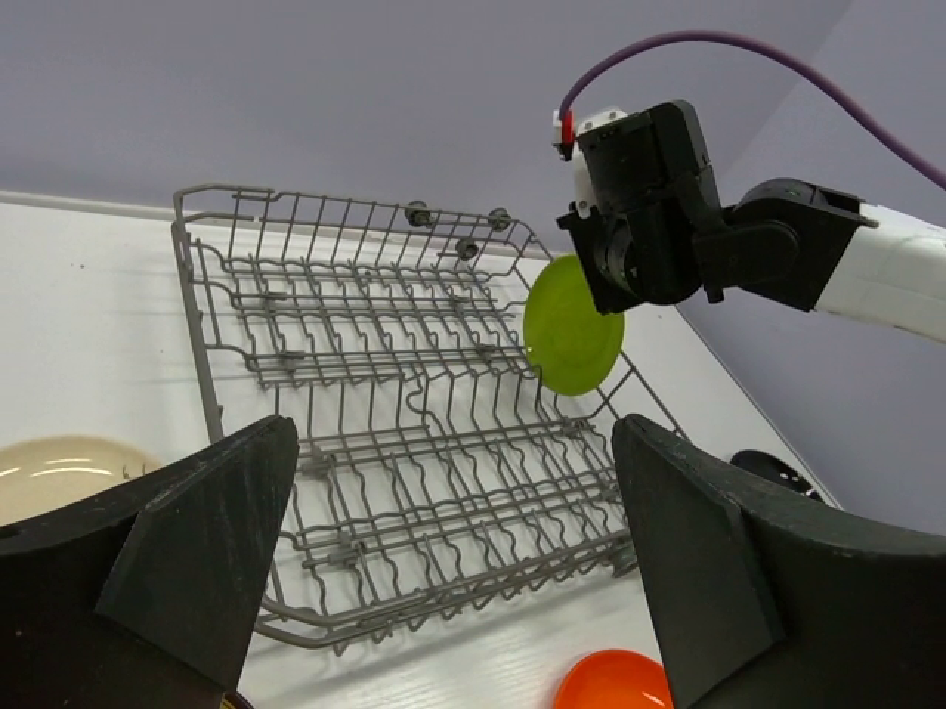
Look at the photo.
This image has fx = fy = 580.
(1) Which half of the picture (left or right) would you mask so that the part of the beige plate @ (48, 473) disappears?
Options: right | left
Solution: left
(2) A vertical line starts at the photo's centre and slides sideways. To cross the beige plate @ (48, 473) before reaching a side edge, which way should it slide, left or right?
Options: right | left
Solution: left
